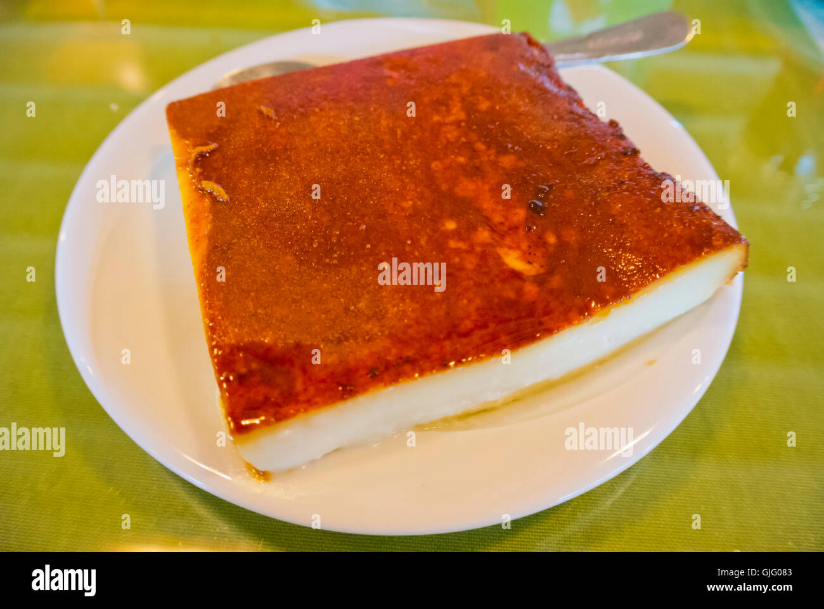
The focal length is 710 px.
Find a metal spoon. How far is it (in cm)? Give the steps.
Pixel: (563, 51)
Edges: (213, 87), (691, 33)
Apparent span = √((691 - 213)² + (87 - 33)²) = 481 px
Actual span ≈ 15.8 cm
Depth = focal length · actual span / apparent span = 710 · 15.8 / 481 = 23.3 cm
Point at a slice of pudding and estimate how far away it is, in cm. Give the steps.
Pixel: (422, 240)
Edges: (195, 265), (731, 228)
Apparent span = √((731 - 195)² + (265 - 228)²) = 537 px
Actual span ≈ 12.8 cm
Depth = focal length · actual span / apparent span = 710 · 12.8 / 537 = 16.9 cm
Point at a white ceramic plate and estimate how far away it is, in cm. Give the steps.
Pixel: (387, 474)
Edges: (56, 276), (694, 400)
Apparent span = √((694 - 56)² + (400 - 276)²) = 650 px
Actual span ≈ 15.4 cm
Depth = focal length · actual span / apparent span = 710 · 15.4 / 650 = 16.8 cm
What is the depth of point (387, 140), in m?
0.184
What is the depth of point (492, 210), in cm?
17.2
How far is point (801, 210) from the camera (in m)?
0.224
